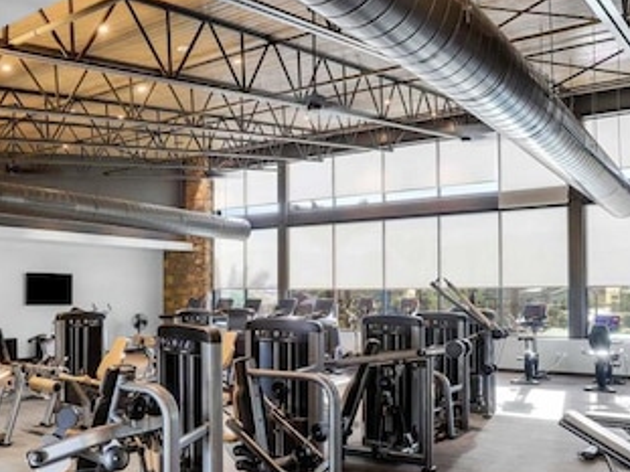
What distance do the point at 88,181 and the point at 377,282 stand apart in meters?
7.01

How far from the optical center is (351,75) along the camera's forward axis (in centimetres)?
969

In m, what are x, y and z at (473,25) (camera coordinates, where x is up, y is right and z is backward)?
(1.33, 0.98, -4.57)

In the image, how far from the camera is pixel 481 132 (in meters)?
12.3

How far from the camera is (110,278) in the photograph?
1548 centimetres

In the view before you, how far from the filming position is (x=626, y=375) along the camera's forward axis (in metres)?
11.8

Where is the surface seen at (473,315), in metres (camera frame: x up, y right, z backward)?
(-0.95, 1.83, -8.30)

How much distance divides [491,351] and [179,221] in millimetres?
7615

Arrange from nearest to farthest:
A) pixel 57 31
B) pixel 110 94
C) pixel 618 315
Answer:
1. pixel 57 31
2. pixel 110 94
3. pixel 618 315

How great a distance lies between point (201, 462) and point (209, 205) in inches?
529

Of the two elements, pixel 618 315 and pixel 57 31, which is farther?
pixel 618 315

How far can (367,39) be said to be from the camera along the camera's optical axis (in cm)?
399

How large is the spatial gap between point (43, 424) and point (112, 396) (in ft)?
13.0

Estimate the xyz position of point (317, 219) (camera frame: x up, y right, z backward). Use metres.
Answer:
(0.34, -0.01, -15.26)

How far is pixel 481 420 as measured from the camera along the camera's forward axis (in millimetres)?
7975

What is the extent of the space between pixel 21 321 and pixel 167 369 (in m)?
10.7

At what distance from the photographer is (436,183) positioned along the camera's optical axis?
14.0m

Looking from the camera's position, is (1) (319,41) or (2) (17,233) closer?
(1) (319,41)

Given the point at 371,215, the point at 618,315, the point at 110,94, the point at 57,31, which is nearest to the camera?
the point at 57,31

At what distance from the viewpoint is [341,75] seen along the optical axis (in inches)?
400

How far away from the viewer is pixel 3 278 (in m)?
13.1

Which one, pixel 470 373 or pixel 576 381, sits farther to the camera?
pixel 576 381

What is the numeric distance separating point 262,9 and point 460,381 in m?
4.47
